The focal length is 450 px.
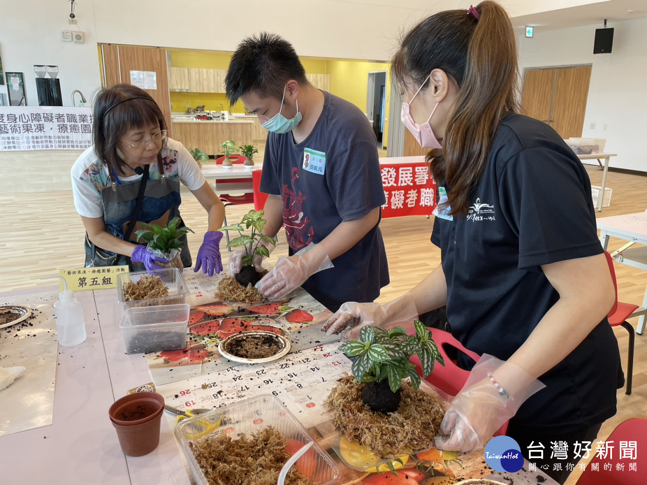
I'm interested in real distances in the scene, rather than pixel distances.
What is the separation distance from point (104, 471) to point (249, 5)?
7544 millimetres

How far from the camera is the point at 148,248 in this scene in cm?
165

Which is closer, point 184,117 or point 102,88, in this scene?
point 102,88

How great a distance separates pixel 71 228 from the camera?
16.2 feet

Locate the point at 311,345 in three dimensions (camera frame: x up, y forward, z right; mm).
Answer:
(-278, 1221, -33)

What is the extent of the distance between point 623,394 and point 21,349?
252cm

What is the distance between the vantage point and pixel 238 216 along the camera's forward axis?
5602mm

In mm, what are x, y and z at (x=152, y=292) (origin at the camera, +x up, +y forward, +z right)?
(-157, 1413, -533)

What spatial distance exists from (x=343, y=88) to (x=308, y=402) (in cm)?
1236

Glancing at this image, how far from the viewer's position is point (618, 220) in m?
2.76

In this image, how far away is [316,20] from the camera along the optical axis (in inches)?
299

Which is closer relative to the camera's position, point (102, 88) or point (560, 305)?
point (560, 305)

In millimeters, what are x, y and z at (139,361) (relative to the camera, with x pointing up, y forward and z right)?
(-301, 1143, -462)

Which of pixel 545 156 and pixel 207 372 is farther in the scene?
pixel 207 372

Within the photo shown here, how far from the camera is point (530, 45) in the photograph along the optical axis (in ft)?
33.0

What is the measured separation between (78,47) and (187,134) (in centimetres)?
323

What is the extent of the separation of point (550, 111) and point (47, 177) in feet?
32.7

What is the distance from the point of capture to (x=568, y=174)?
2.63ft

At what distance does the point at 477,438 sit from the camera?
0.82 metres

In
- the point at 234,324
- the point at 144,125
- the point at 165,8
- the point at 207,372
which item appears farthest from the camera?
the point at 165,8

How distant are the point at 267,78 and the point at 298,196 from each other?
0.44 metres

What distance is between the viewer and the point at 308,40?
7605 millimetres

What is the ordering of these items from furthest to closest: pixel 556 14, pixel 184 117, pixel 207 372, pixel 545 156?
pixel 184 117 > pixel 556 14 > pixel 207 372 > pixel 545 156
